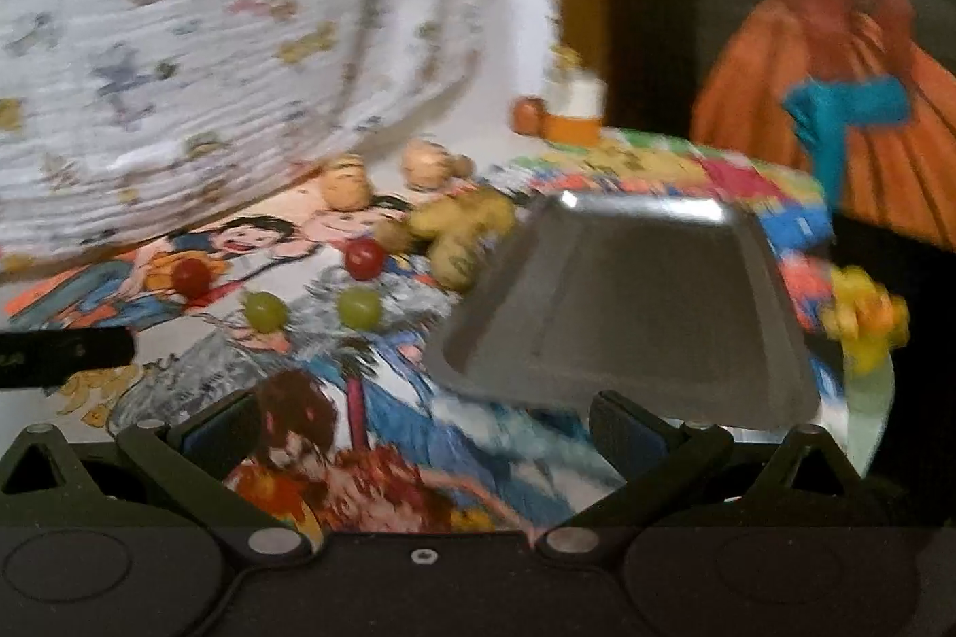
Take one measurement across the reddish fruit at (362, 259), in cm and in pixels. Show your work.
Physical span ≈ 2.8 cm
Opposite edges: (344, 259), (385, 259)
Apparent span = 385 − 344 = 41 px
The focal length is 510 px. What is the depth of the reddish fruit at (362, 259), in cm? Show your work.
Depth = focal length × physical span ÷ apparent span = 510 × 2.8 ÷ 41 = 34.8 cm
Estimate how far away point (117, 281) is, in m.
0.354
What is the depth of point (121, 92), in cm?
33.1
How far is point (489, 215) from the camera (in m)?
0.369
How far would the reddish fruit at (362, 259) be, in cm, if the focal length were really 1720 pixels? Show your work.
Depth = focal length × physical span ÷ apparent span = 1720 × 2.8 ÷ 41 = 117.5 cm
